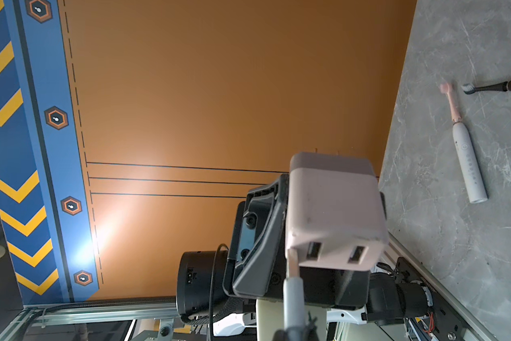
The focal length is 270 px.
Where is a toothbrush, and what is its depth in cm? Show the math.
Position in the image: (468, 163)
Edge pixels: (445, 83), (479, 202)
Span in pixels = √((479 − 445)² + (202 − 83)²) = 124 px
True span ≈ 21.9 cm
Distance = focal length × true span ÷ span in pixels = 270 × 21.9 ÷ 124 = 47.7 cm
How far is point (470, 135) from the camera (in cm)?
47.2
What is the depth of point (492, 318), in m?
0.422
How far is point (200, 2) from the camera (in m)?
0.578
